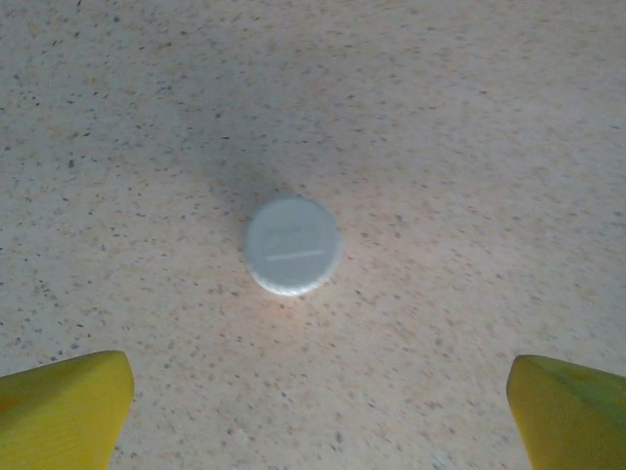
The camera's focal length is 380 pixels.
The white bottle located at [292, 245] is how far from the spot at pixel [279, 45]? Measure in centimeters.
17.6
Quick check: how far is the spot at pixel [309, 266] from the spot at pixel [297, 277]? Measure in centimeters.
0.7
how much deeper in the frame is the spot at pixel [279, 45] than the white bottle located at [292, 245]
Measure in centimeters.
10.8
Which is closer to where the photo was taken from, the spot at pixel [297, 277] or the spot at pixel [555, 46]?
spot at pixel [297, 277]
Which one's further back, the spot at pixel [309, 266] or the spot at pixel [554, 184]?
spot at pixel [554, 184]
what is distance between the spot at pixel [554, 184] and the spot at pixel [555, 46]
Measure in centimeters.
11.6
